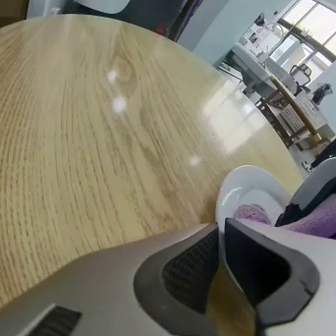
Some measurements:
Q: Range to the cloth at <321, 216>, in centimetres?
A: Its depth is about 7.6 cm.
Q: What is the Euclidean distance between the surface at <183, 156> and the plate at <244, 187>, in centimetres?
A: It comes to 7.3 cm.
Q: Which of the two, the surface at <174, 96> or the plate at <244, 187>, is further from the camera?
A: It would be the surface at <174, 96>.
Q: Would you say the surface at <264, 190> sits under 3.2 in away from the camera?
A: no
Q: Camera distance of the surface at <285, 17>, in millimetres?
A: The surface at <285, 17> sits about 2849 mm away.
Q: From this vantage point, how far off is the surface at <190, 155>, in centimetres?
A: It's roughly 15.2 cm from the lens.
